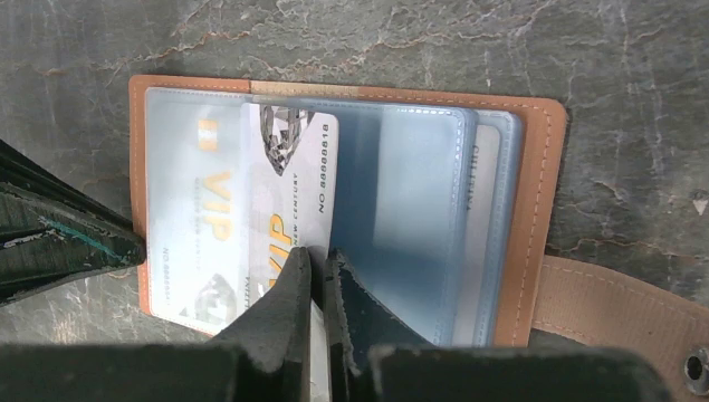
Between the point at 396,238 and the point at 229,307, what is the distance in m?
0.08

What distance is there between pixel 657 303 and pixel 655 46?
0.06 m

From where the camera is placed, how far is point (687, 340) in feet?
0.40

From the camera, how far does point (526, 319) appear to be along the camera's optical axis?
138mm

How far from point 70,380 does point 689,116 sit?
131mm

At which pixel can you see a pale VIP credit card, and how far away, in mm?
(291, 173), 160 mm

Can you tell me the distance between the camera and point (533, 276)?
136 mm

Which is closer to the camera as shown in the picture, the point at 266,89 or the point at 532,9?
the point at 532,9

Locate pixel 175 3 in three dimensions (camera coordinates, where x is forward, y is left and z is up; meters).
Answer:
(0.180, 0.068, 0.075)

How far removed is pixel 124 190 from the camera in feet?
0.69

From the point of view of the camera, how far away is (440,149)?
0.455 feet

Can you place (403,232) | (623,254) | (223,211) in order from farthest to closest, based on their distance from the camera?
(223,211) → (403,232) → (623,254)

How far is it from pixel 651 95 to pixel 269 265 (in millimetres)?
124

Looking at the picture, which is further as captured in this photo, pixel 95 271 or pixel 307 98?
pixel 95 271

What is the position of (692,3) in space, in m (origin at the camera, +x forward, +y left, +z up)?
(0.111, -0.075, 0.044)

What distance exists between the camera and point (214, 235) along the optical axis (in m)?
0.18

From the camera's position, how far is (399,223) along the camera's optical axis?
148mm

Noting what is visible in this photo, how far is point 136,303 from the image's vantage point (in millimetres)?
220
